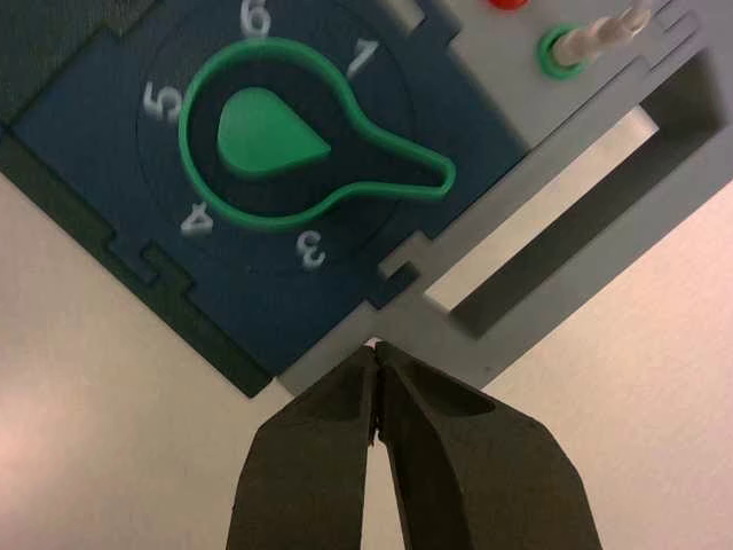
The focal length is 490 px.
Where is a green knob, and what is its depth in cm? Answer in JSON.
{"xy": [288, 139], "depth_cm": 13.1}
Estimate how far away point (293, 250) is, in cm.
14.1
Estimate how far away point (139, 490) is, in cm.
25.2
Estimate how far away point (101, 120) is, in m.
0.128
